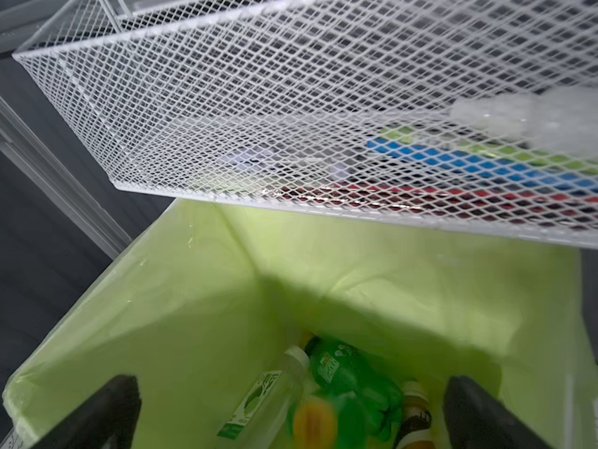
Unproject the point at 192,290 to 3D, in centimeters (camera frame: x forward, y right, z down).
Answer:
(30.7, -10.4, 6.0)

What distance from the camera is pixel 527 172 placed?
0.147 m

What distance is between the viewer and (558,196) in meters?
0.137

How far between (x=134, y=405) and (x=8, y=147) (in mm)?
651

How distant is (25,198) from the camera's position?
57.0cm

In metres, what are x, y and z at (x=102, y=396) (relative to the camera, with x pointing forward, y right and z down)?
(0.082, -0.051, 0.042)

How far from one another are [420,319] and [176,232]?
22.6cm

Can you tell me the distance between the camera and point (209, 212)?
300mm

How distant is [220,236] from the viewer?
31.9 centimetres

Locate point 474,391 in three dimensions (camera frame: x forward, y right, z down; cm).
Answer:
(8.5, 4.5, 4.0)

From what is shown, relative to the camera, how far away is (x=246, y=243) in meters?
0.335

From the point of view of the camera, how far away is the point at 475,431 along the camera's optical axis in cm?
8.3

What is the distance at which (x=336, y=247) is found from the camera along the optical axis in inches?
10.42

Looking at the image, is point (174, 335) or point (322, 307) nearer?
point (174, 335)

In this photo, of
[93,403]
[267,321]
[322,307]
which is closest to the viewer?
[93,403]

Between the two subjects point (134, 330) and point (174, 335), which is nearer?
point (134, 330)

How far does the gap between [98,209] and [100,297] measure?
0.509 meters

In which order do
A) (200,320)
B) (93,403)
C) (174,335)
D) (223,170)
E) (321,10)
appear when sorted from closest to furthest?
1. (93,403)
2. (321,10)
3. (223,170)
4. (174,335)
5. (200,320)

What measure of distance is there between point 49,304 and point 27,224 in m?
0.159

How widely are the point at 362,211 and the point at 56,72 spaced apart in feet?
0.634

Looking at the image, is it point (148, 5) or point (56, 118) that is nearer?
point (148, 5)

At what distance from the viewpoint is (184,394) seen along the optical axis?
0.321m

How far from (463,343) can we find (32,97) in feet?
2.068
